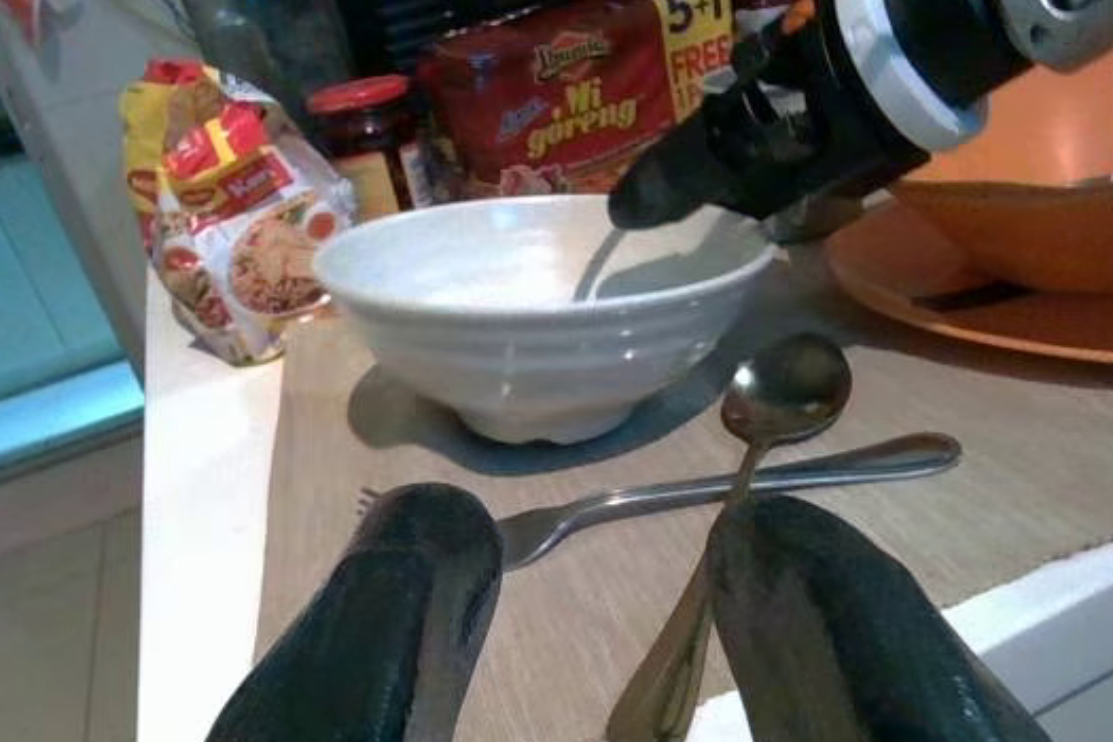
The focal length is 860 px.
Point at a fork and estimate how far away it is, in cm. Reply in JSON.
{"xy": [528, 533], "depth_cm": 27.2}
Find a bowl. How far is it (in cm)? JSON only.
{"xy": [528, 316], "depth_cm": 25.0}
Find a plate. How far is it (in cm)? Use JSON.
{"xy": [895, 270], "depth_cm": 36.3}
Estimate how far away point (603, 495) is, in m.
0.276
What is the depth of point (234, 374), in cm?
45.8
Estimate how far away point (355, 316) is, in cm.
28.6
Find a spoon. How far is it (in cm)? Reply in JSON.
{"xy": [787, 395], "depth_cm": 30.7}
